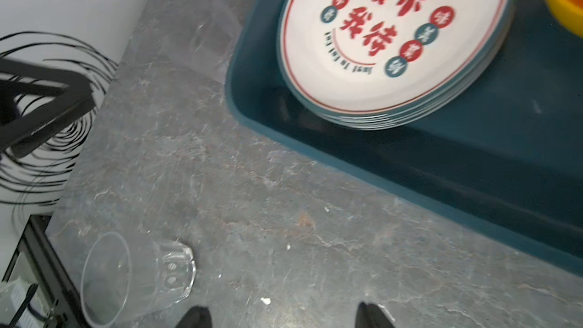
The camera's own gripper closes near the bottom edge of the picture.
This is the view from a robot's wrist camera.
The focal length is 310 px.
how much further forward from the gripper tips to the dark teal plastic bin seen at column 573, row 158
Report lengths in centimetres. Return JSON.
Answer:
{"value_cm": 12}
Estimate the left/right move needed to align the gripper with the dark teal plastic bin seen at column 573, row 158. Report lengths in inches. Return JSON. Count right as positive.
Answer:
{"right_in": 8}
